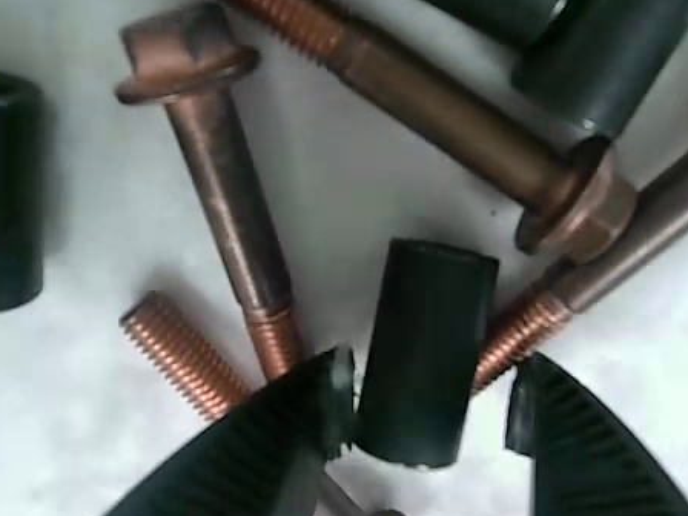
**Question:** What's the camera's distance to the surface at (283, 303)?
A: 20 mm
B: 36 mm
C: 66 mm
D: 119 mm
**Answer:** D

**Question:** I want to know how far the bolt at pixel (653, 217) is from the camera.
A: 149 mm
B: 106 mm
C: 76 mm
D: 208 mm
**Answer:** B

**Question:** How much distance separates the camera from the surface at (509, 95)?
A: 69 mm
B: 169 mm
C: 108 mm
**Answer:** C

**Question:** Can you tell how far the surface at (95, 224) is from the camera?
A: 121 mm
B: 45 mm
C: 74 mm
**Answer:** A

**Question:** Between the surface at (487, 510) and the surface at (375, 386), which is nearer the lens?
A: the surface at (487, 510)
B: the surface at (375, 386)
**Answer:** B

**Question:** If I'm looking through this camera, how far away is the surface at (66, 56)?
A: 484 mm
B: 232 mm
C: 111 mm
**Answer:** C

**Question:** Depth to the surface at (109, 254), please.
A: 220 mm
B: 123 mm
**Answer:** B

